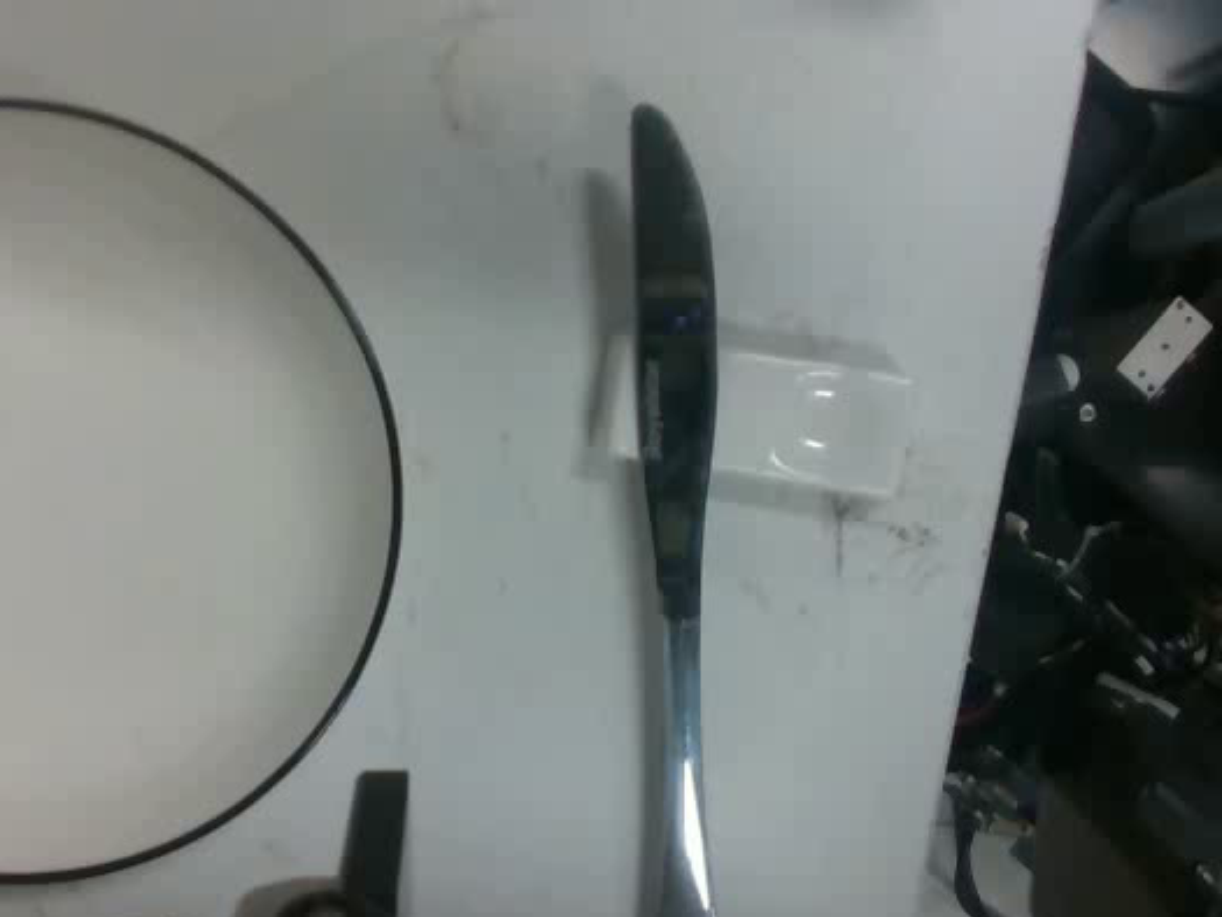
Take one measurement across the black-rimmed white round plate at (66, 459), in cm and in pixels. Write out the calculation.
True size ≈ 18.8 cm
Edge pixels: (66, 108), (66, 876)
Size in the image = 876 − 108 = 768 px
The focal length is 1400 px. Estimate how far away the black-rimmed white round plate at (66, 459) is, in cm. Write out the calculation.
Distance = focal length × true size ÷ size in the image = 1400 × 18.8 ÷ 768 = 34.3 cm
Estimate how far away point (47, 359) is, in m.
0.356
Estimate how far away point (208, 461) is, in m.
0.358
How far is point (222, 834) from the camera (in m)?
0.367
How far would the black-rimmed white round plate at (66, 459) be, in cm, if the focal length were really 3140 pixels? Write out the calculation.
Distance = focal length × true size ÷ size in the image = 3140 × 18.8 ÷ 768 = 76.9 cm
